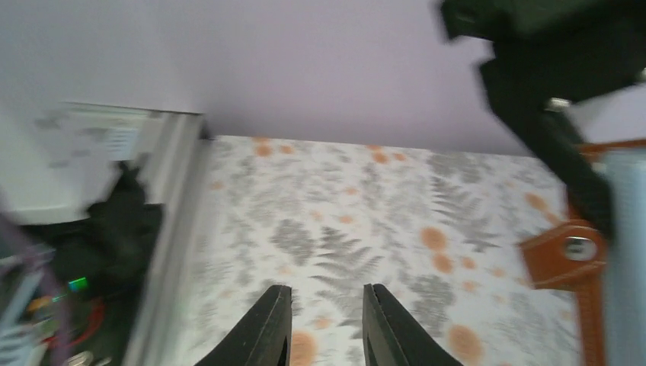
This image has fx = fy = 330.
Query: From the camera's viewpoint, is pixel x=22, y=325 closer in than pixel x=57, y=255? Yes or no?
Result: no
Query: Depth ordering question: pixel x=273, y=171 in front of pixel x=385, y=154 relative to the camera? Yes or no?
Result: yes
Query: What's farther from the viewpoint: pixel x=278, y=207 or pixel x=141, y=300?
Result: The more distant is pixel x=278, y=207.
